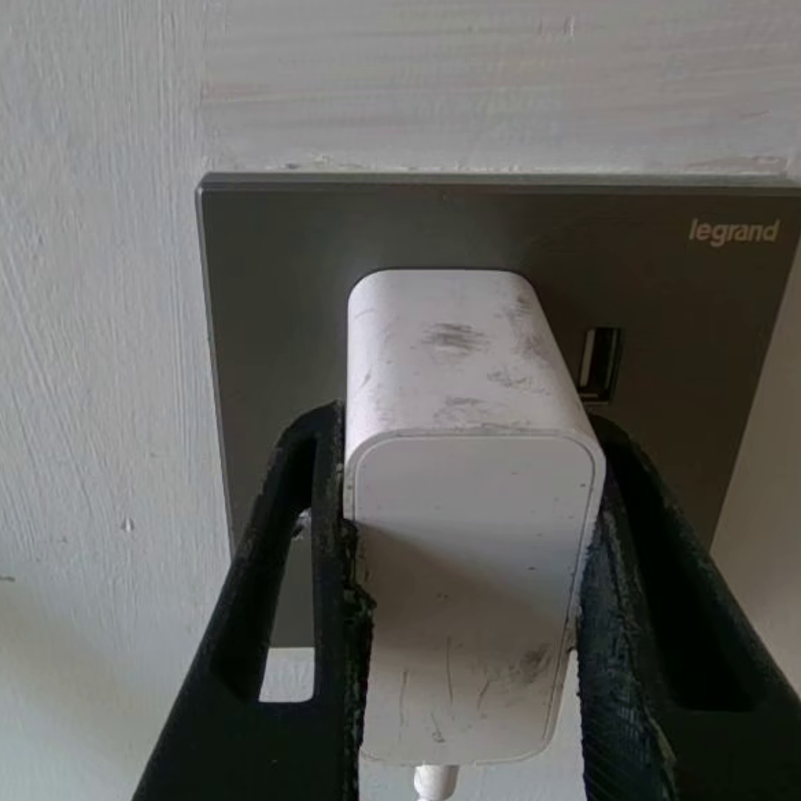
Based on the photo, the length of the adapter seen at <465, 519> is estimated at 7.0 cm.
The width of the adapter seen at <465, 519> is 2.9 cm.
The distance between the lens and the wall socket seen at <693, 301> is 13.8 cm.
